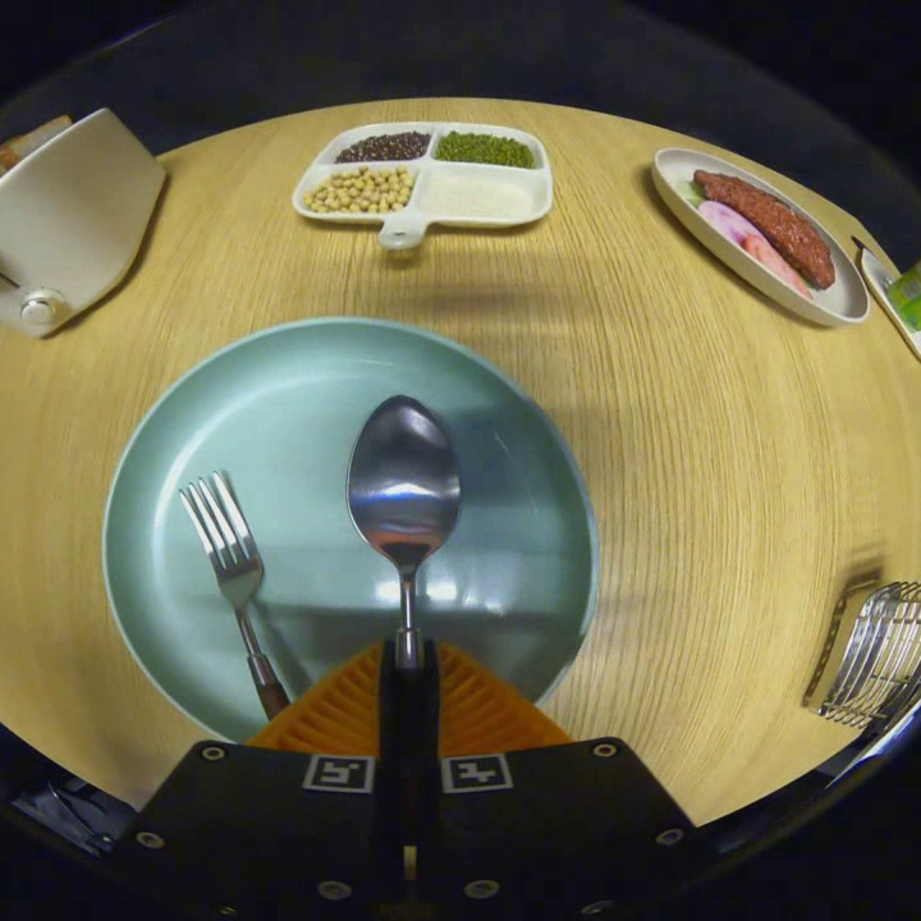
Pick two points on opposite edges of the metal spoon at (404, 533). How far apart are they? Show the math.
Real span ≈ 3.3 cm
Edge pixels: (361, 533), (450, 533)
Span in pixels = 450 - 361 = 89 px
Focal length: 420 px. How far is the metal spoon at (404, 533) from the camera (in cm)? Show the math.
Distance = focal length * real span / span in pixels = 420 * 3.3 / 89 = 15.6 cm
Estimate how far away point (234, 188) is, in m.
0.25
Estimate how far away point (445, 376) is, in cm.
17.0
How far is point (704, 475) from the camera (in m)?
0.17
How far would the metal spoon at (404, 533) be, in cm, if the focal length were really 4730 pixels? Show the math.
Distance = focal length * real span / span in pixels = 4730 * 3.3 / 89 = 175.4 cm
